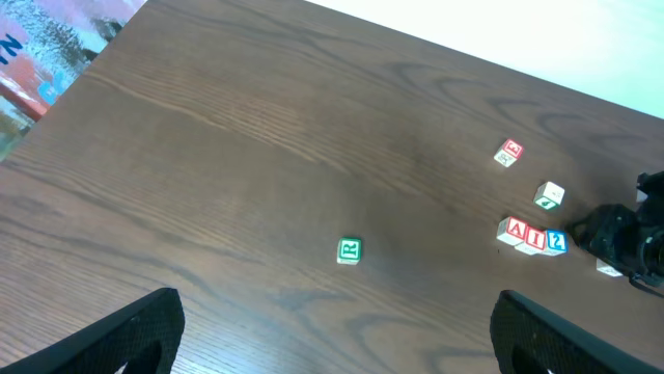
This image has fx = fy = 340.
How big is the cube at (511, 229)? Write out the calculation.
True size: about 4.1 cm
Edges: (507, 243), (515, 219)
Size in pixels = sqrt((515 - 507)^2 + (243 - 219)^2) = 25 px
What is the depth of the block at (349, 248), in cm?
47.1
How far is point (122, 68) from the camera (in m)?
0.604
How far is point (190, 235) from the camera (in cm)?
49.5
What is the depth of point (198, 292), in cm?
46.5
